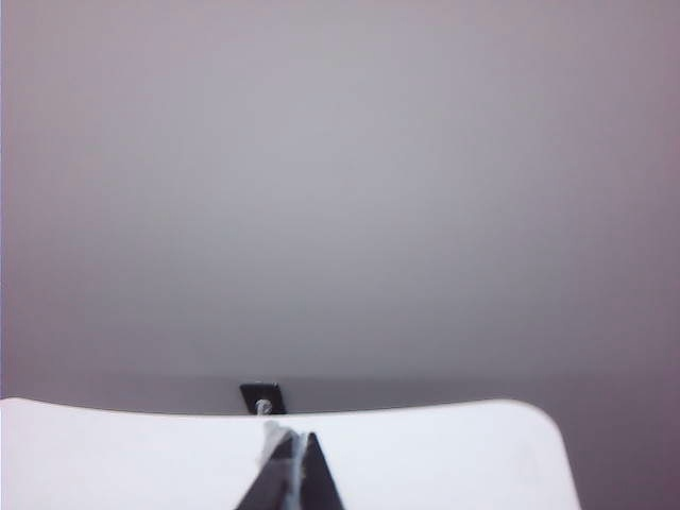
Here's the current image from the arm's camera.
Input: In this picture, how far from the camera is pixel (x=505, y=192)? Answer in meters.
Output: 0.736 m
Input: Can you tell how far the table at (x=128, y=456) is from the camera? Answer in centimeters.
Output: 55.2 cm
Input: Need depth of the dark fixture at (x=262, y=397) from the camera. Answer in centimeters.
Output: 102.8 cm
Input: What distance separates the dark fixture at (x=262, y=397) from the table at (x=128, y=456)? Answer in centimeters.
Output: 48.7 cm
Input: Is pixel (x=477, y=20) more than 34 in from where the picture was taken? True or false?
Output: false
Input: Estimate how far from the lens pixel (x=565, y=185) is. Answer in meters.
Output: 0.713 m
